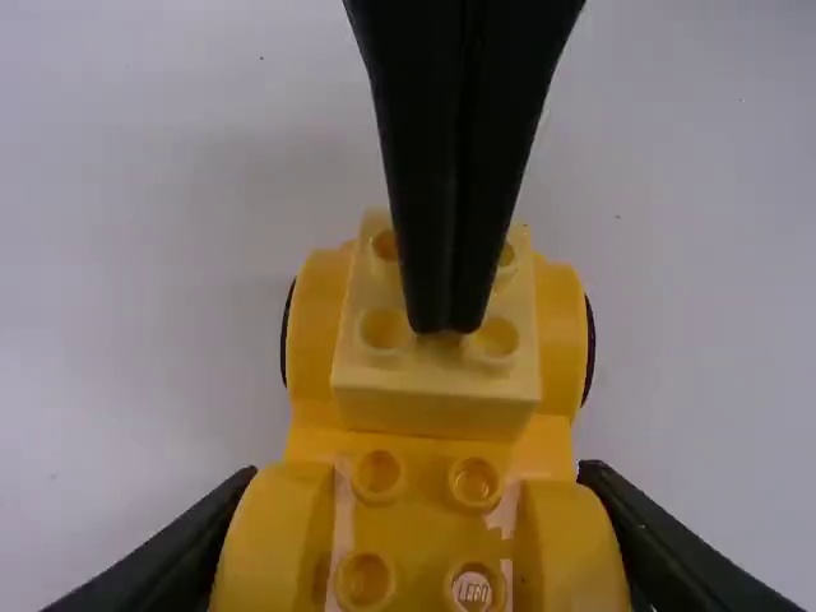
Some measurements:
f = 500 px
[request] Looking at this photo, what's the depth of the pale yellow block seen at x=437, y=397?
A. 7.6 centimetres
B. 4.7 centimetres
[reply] A
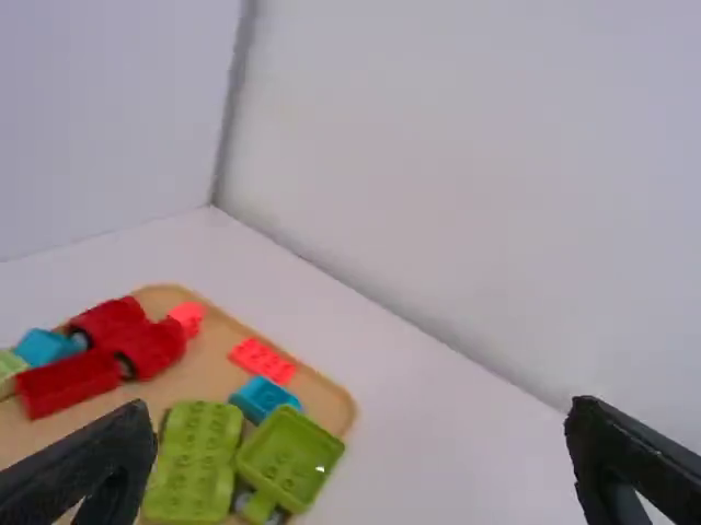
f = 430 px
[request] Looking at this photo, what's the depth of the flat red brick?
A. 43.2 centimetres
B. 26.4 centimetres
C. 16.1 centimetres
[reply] A
